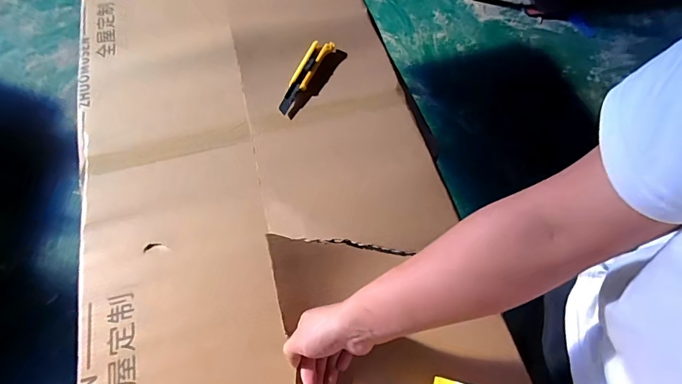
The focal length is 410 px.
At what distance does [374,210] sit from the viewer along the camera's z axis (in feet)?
2.047

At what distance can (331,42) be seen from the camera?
0.794 m

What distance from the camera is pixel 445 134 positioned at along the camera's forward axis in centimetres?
161.9

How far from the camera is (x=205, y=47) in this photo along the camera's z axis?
79.4 centimetres

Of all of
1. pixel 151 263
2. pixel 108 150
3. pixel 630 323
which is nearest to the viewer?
pixel 630 323

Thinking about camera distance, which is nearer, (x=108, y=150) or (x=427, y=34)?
(x=108, y=150)

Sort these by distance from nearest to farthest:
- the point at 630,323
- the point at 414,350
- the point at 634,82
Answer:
the point at 634,82 → the point at 630,323 → the point at 414,350

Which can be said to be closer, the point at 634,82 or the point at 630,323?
the point at 634,82

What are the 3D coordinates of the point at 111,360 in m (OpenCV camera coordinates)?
(-0.299, 0.219, 0.535)

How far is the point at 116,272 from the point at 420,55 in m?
1.613

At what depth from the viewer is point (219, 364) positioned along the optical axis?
53.2 centimetres

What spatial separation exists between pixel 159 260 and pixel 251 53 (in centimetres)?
40.9

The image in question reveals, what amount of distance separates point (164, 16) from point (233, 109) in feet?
0.987

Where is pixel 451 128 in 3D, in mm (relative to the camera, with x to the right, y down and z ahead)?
(439, -252, 1642)

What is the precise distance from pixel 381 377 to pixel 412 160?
0.332m

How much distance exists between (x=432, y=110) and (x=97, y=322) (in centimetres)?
142.7

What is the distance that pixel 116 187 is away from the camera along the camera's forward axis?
65.2 centimetres

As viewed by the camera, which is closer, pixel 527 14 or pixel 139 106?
pixel 139 106

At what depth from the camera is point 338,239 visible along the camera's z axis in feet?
1.969

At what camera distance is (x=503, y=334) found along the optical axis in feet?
1.816

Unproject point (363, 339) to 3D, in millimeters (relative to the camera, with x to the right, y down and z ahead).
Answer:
(25, 159, 448)

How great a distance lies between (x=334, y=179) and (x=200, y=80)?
32.9cm

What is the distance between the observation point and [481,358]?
541 mm
